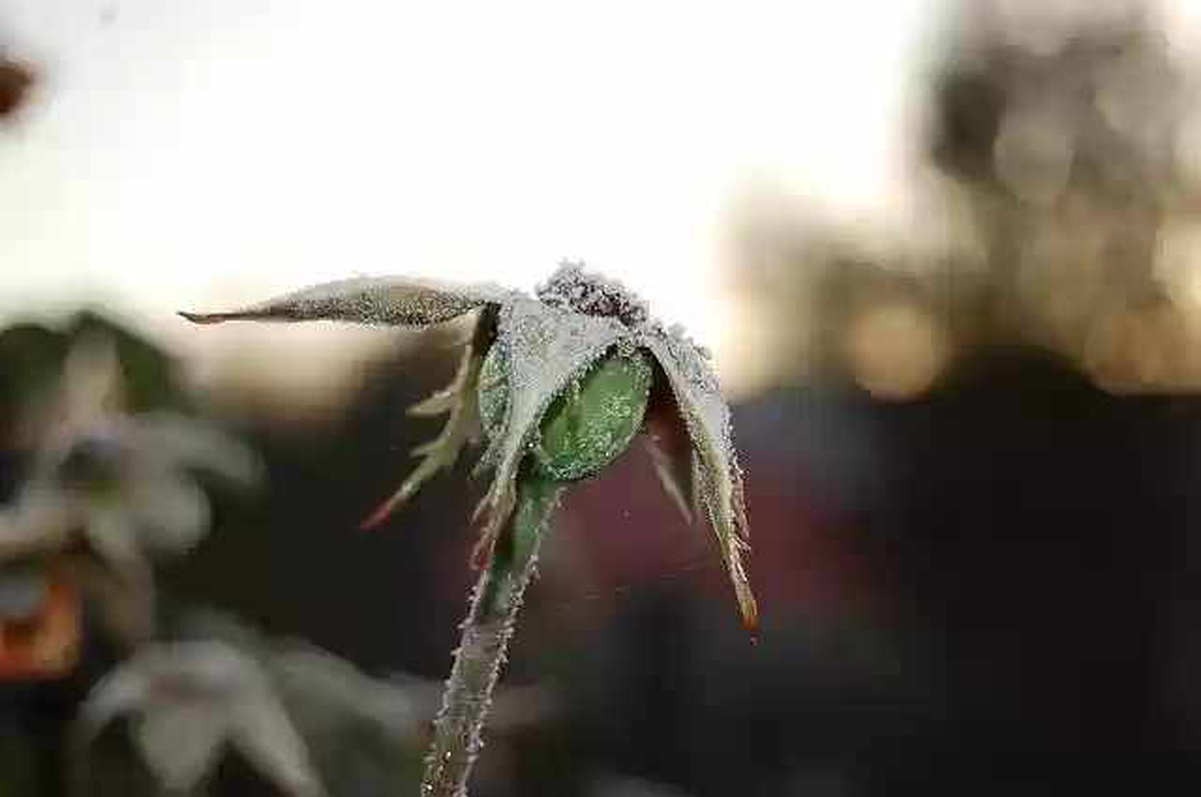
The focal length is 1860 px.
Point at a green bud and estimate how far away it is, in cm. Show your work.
Position in the image: (577, 413)
Endpoints: (483, 421), (644, 407)
Size in pixels = sqrt((644 - 483)^2 + (421 - 407)^2) = 162 px
Real size: about 1.1 cm
Distance from the camera = focal length * real size / size in pixels = 1860 * 1.1 / 162 = 12.6 cm
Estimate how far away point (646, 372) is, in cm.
13.4
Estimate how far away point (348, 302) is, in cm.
13.1
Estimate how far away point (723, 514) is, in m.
0.124
